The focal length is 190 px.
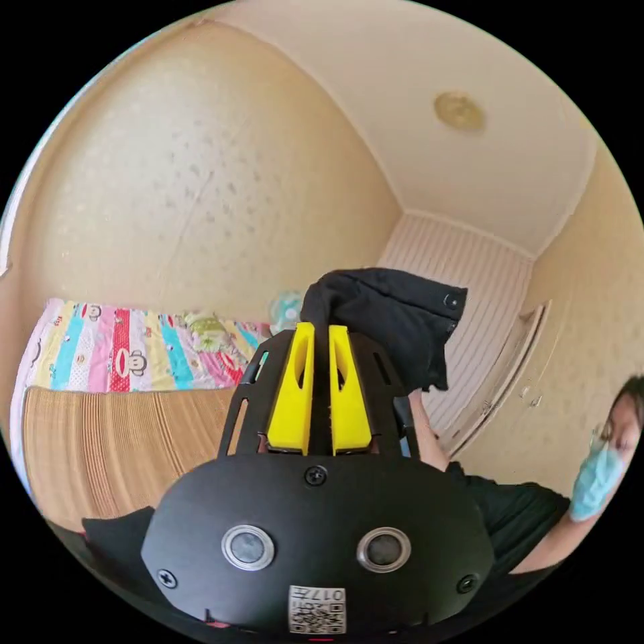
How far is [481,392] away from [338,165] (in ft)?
13.743

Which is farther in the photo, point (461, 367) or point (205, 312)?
point (461, 367)

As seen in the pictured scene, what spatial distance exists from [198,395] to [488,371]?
4003mm

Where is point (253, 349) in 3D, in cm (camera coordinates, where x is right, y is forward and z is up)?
(-73.7, 183.9, -20.1)

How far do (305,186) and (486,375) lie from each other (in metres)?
4.045

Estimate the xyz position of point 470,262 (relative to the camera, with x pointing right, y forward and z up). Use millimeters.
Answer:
(2617, 2703, 1216)

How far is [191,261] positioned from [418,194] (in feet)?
12.167

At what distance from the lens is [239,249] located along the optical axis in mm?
1794

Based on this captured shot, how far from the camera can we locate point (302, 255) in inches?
94.84

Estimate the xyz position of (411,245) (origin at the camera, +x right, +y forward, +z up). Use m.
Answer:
(1.671, 3.263, 1.637)

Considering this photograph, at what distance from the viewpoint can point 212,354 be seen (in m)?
1.430

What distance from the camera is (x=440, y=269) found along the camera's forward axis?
2.996 m

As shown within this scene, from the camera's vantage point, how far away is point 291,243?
7.242 ft

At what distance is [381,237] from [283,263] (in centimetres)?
218.5

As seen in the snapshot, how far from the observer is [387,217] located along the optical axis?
319.1cm

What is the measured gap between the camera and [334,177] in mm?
2055

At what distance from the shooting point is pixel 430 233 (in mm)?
3067

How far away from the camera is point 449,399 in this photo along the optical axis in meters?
2.946

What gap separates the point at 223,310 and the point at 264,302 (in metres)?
0.559

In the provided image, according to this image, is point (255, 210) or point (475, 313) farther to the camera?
point (475, 313)
